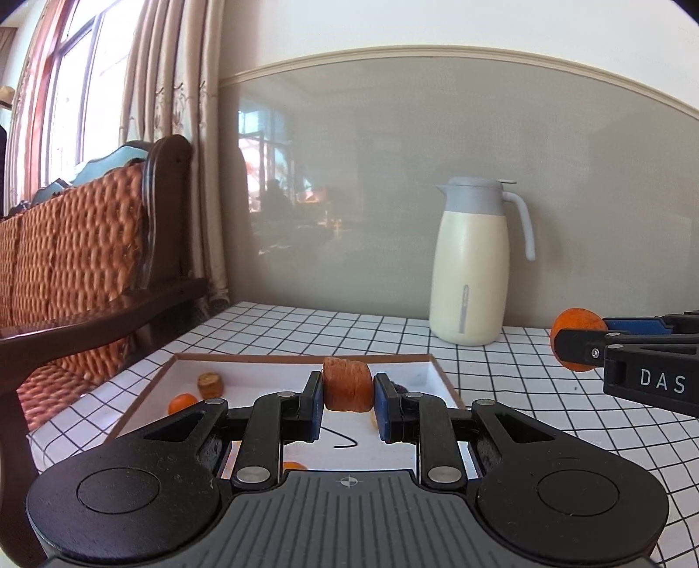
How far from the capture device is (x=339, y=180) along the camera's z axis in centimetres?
65.8

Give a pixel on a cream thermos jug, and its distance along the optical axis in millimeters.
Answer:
[474, 262], 489 millimeters

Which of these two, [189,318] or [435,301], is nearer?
[435,301]

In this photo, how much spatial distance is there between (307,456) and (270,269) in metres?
0.54

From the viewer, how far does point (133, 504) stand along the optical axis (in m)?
0.04

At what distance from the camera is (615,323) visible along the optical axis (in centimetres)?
15.2

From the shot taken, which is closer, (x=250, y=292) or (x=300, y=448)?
(x=300, y=448)

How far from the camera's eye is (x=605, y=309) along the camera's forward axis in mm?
562

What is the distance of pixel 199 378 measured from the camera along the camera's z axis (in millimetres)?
377

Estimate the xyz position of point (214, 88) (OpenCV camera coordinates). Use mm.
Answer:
(-324, -516, 618)

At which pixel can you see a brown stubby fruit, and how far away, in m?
(210,383), 0.369 m

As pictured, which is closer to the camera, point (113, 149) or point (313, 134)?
point (313, 134)

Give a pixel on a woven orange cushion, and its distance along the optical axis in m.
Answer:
(87, 254), 0.635 m

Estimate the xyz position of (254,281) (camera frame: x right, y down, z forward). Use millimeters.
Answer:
(-230, -50, 779)

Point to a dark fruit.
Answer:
(400,387)

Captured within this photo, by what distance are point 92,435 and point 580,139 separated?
0.94m

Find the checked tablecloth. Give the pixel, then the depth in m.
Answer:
(524, 385), 0.403 m

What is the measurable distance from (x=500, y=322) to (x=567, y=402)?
205 millimetres

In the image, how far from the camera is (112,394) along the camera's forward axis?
0.36 metres

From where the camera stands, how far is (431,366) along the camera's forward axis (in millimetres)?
399

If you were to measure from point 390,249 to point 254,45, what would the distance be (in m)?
0.64

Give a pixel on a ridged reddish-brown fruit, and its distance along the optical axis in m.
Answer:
(347, 383), 0.138 m

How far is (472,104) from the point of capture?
1.758ft
